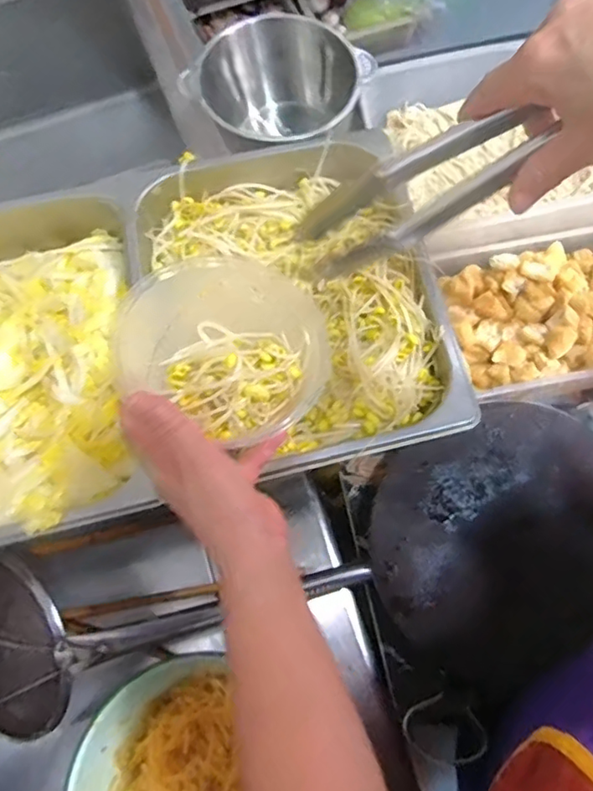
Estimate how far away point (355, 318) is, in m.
0.493
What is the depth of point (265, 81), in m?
0.567
